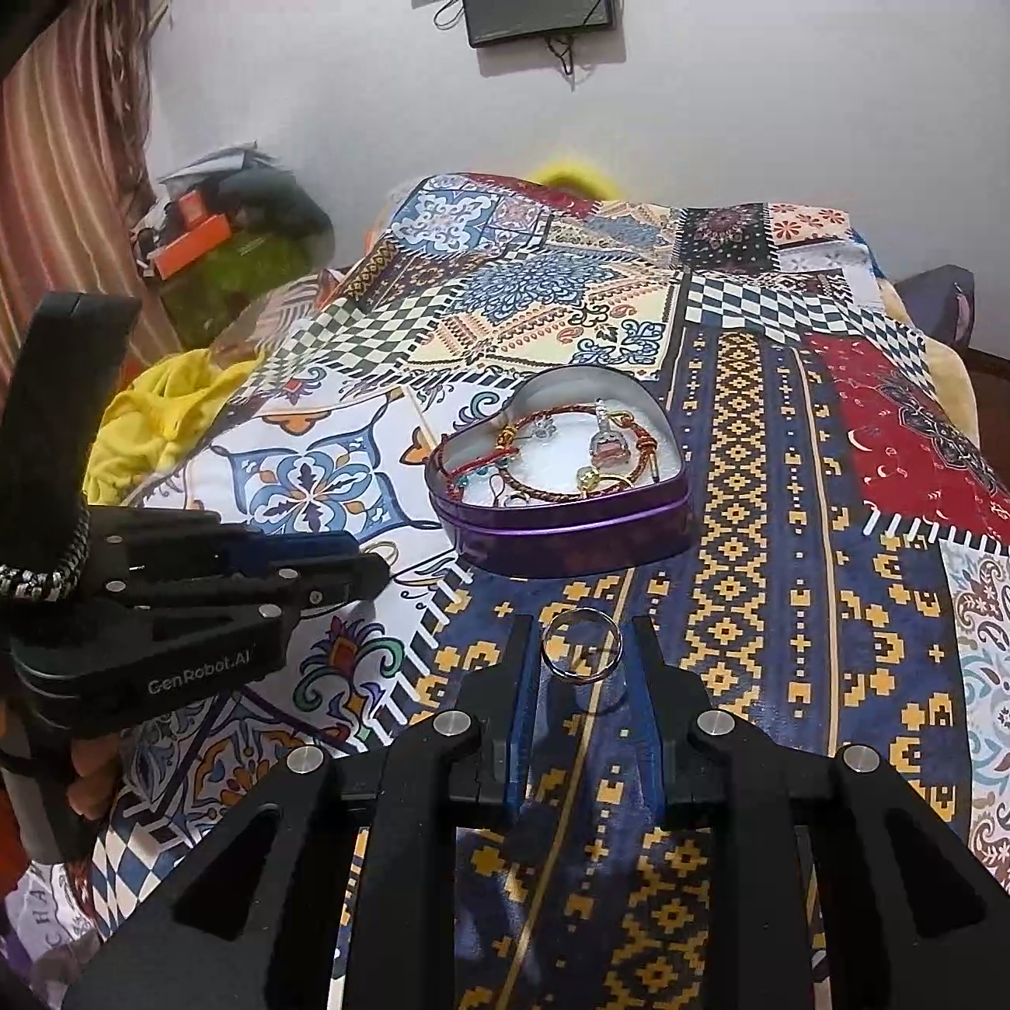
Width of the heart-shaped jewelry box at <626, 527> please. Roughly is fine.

My estimate is 92 mm.

